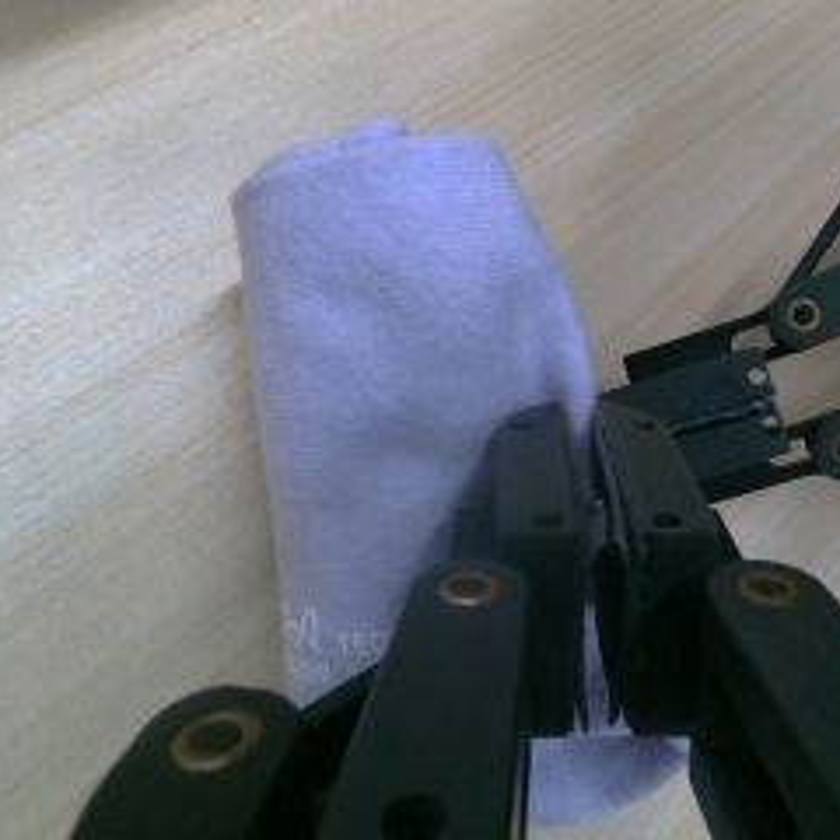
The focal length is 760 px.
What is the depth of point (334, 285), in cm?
10.0
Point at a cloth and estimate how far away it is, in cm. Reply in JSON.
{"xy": [414, 323], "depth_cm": 10.4}
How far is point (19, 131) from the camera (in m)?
0.113
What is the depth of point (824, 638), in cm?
6.3
